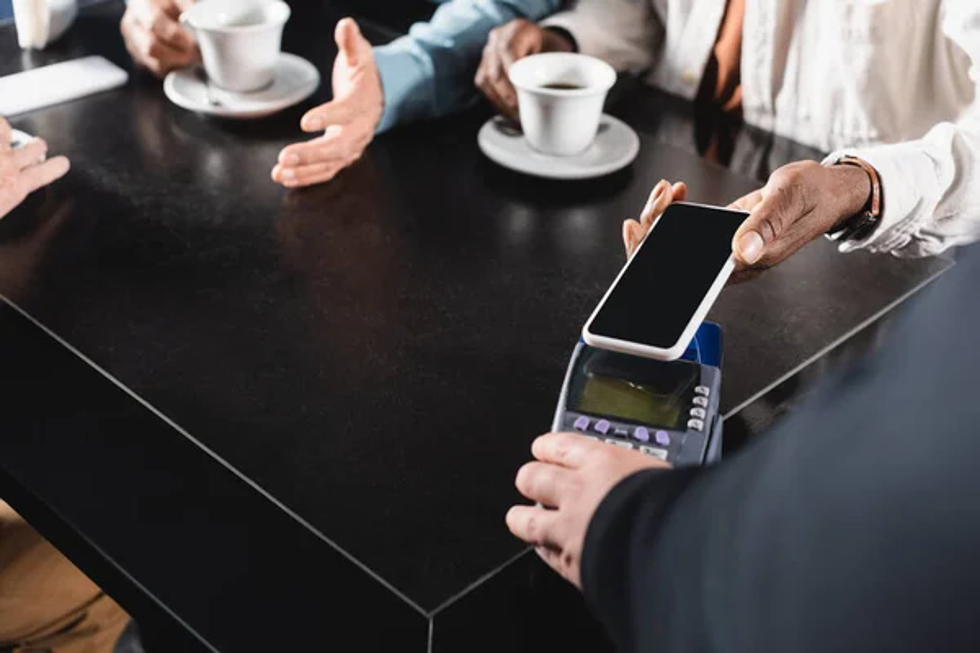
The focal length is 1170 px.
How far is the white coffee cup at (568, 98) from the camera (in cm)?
123.1
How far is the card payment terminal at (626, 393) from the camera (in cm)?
76.8
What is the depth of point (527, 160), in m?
1.251
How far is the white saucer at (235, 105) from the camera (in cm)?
136.5
